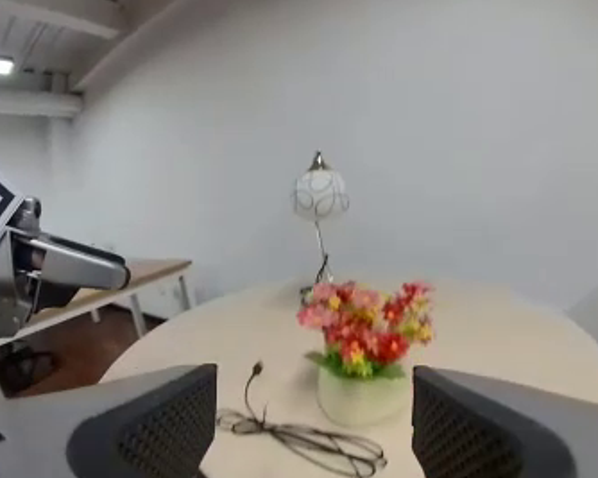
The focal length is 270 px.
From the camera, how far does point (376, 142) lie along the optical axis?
1.22 meters

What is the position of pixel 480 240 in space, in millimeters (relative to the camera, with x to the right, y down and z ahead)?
(842, 13, 1104)

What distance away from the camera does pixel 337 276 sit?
3.298 feet

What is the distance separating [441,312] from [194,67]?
6.561ft

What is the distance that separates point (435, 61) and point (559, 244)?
102.2cm

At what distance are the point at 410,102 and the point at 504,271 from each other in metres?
0.91

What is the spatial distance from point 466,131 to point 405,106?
303 mm

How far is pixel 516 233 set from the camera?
40.18 inches

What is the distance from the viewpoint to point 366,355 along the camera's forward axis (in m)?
0.25

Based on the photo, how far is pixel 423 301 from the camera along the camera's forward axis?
1.007 ft

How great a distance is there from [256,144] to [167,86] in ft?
3.15

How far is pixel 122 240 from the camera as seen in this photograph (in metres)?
2.42

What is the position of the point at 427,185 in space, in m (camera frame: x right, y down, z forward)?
(0.595, -0.249, 1.165)

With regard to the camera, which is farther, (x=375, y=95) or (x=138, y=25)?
(x=138, y=25)

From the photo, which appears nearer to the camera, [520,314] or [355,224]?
[520,314]

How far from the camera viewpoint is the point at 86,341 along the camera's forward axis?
2.29m

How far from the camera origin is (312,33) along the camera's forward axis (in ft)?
4.02

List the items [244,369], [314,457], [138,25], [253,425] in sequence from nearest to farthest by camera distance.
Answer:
[314,457] → [253,425] → [244,369] → [138,25]

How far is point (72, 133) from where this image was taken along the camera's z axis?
257.9cm

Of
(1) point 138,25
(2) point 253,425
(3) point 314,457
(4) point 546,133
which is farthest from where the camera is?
(1) point 138,25

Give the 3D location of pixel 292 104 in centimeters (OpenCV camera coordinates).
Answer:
(-3.9, -72.8, 137.0)

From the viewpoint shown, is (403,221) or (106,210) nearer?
(403,221)

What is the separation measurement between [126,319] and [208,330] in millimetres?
2888
